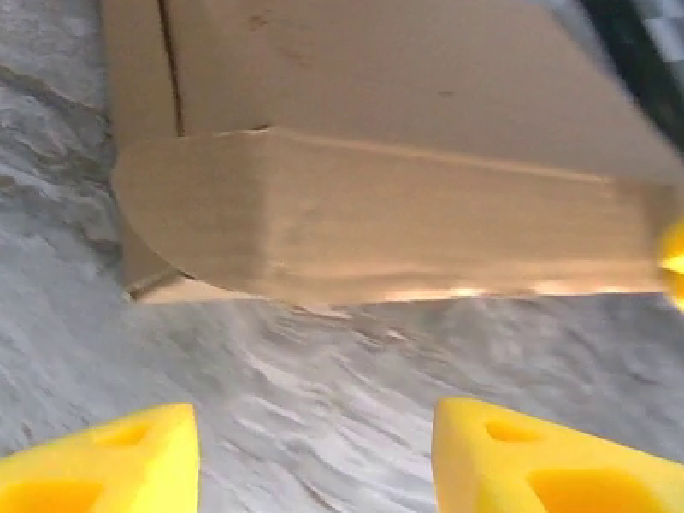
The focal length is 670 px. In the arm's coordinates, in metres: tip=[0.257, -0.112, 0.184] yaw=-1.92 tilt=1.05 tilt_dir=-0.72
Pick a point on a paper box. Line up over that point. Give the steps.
Paper box: pixel (378, 113)
Going straight down, the gripper lands at: (33, 499)
Error right in the picture ≈ 0.065 m
Error up in the picture ≈ 0.113 m
Picture right, in the arm's axes = (cos(yaw), sin(yaw)) = (cos(-1.92), sin(-1.92)) = (-0.342, -0.940)
Picture up, in the arm's axes = (-sin(yaw), cos(yaw)) = (0.940, -0.342)
Move = error right · picture right + error up · picture up = 0.065 · (-0.342, -0.940) + 0.113 · (0.940, -0.342) = (0.084, -0.100) m
Goal = tip + move = (0.257, -0.112) + (0.084, -0.100) = (0.341, -0.212) m
Length of the move = √(0.084² + (-0.100)²) = 0.131 m
Lined up already (within 0.02 m)? 0.131 ≥ 0.02, so no
